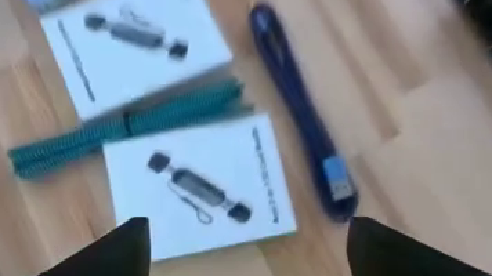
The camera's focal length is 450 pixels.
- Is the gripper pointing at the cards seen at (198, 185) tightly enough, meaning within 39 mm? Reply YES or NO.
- NO
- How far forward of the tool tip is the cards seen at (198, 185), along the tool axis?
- 178 mm
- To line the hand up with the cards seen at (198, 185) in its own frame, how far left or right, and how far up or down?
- left: 21 mm and down: 62 mm
